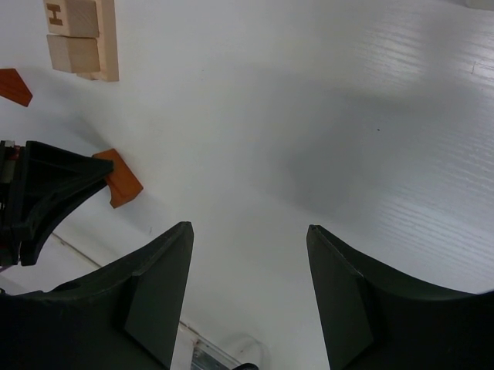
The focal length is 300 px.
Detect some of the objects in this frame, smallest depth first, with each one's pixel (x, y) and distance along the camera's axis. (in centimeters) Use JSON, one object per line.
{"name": "light wooden block", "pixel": [67, 18], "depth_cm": 25.3}
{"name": "light wooden block", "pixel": [70, 55], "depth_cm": 27.0}
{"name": "light wooden board", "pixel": [106, 42], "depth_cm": 28.6}

